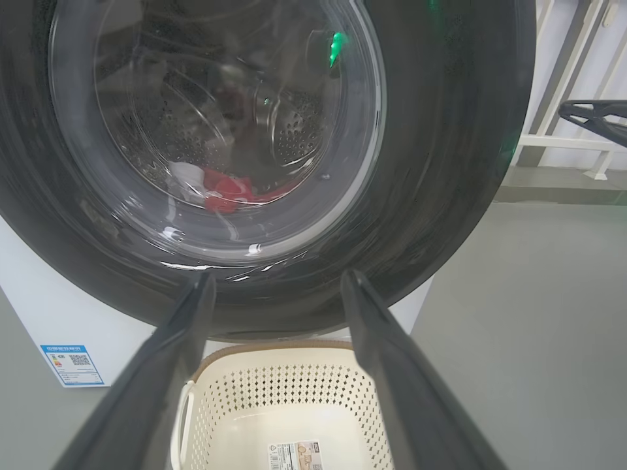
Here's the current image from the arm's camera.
distance camera the clothes @ (226, 189)
About 0.418 meters.
Is pixel (353, 81) located more distant from the camera compared to pixel (304, 184)?
Nope.
dist the clothes @ (226, 189) to pixel (353, 81)?
About 0.207 meters.
What's the as-the-crow-flies distance from pixel (48, 281) to pixel (415, 244)?
About 0.443 meters.
Along the viewing direction, how far away is pixel (89, 234)?
About 0.313 meters.
